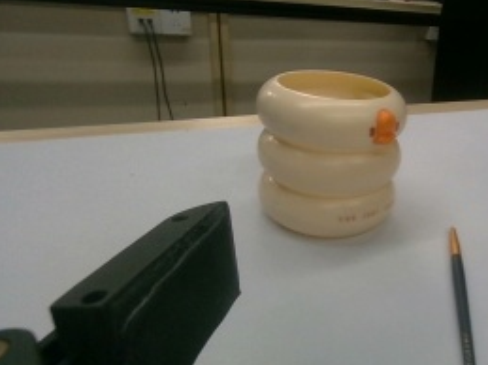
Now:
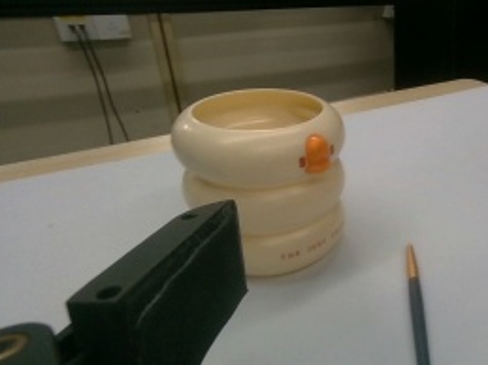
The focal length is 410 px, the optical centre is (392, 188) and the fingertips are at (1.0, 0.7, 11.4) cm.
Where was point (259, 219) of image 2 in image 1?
[322, 181]
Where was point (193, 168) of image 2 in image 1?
[272, 127]
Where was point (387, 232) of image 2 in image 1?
[432, 216]
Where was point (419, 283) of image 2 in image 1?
[461, 260]
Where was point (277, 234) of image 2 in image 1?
[337, 198]
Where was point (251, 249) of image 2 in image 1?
[311, 210]
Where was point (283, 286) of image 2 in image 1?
[334, 248]
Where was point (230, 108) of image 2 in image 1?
[307, 83]
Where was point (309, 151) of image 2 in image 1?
[379, 123]
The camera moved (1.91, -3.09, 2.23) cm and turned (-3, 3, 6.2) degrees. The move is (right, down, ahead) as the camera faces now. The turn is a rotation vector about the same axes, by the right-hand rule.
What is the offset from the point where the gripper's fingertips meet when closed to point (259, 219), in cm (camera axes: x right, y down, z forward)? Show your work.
In image 1: (322, 181)
Lens distortion: small
Without the rotation = (322, 181) rotated by (3, -3, -6.2) degrees = (298, 168)
Shift in y = 168 - 219 = -51 px
Pixels from centre = 168 - 188 = -20 px
Depth = (focal length * move down - pixels from centre * move ahead) / shift = (410 * (-3.09) - (-20) * 2.23) / (-51) = (-1266.9 - (-44.6)) / (-51) = -1222.3 / (-51) = 24.0 cm
Right of the camera = (x - centre x) * depth / focal length = (259 - 392) * 24.0 / 410 = -7.8 cm
Down from the camera = (y - centre y) * depth / focal length = (219 - 188) * 24.0 / 410 = 1.8 cm
From the fingertips = (right, down, depth) - fingertips = (-7.8, 1.8, 24.0) - (1.0, 0.7, 11.4) = (-8.8, 1.1, 12.6) cm
Between the fingers? no
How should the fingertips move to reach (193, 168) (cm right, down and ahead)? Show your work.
In image 1: (272, 127)
Lens distortion: small
Without the rotation = (272, 127) rotated by (3, -3, -6.2) degrees = (240, 119)
Shift in y = 119 - 168 = -49 px
Pixels from centre = 119 - 188 = -69 px
Depth = (focal length * move down - pixels from centre * move ahead) / shift = (410 * (-3.09) - (-69) * 2.23) / (-49) = (-1266.9 - (-153.87)) / (-49) = -1113.03 / (-49) = 22.7 cm
Right of the camera = (x - centre x) * depth / focal length = (193 - 392) * 22.7 / 410 = -11.0 cm
Down from the camera = (y - centre y) * depth / focal length = (168 - 188) * 22.7 / 410 = -1.1 cm
From the fingertips = (right, down, depth) - fingertips = (-11.0, -1.1, 22.7) - (1.0, 0.7, 11.4) = (-12.0, -1.8, 11.3) cm
Between the fingers? no
